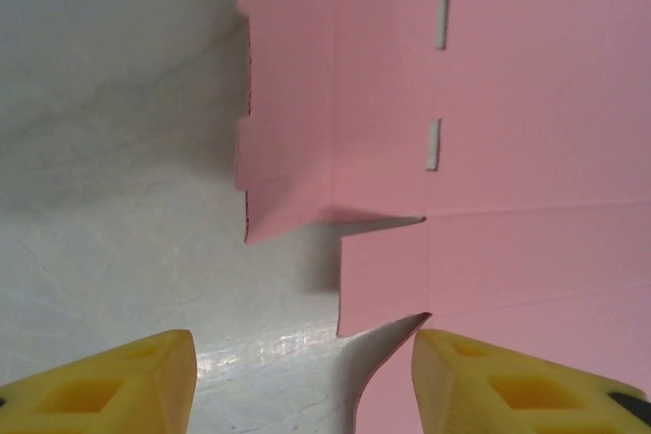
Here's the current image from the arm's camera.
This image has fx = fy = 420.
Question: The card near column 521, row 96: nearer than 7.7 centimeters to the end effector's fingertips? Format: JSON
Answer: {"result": false}

